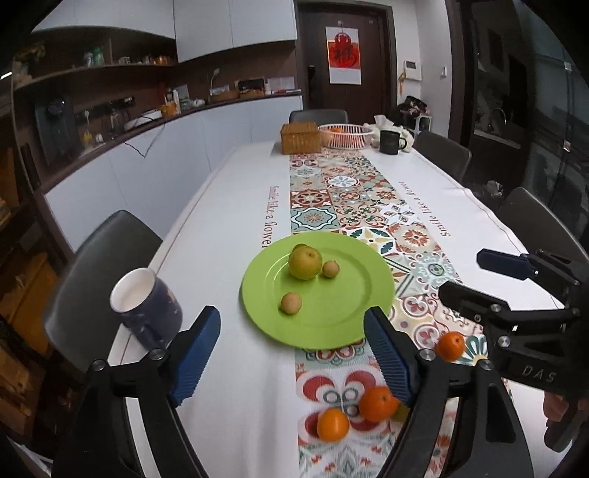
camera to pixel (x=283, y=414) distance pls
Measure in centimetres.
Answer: 19.6 centimetres
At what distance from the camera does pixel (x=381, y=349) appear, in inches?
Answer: 3.7 inches
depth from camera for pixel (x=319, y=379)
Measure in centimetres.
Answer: 22.6 centimetres
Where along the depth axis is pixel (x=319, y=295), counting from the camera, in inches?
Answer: 12.4 inches
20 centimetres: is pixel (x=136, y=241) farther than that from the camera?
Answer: yep
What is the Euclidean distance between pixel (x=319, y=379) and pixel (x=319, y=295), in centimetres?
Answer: 12.2 centimetres
